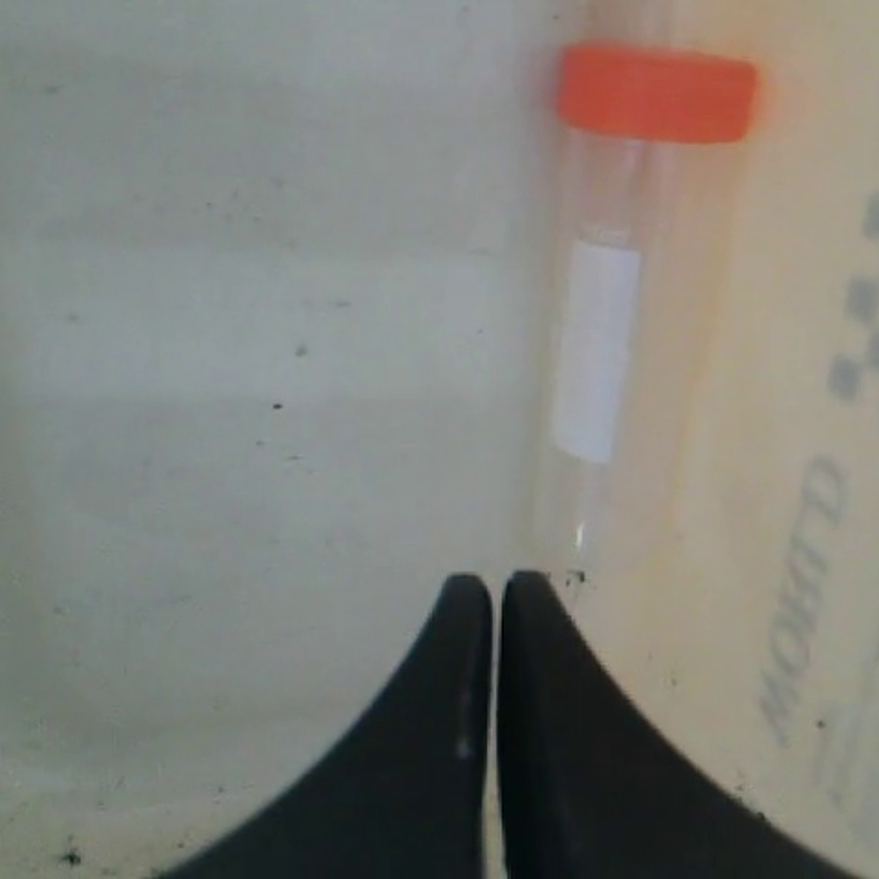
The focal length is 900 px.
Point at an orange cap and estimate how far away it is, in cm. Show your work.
Pixel: (636, 92)
Endpoints: (562, 84), (751, 104)
Size in the image = √((751 − 562)² + (104 − 84)²) = 190 px
Actual size ≈ 3.3 cm
Distance = focal length × actual size ÷ size in the image = 900 × 3.3 ÷ 190 = 15.6 cm
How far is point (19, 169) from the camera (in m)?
0.152
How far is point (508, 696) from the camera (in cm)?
9.9
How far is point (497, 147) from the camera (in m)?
0.172
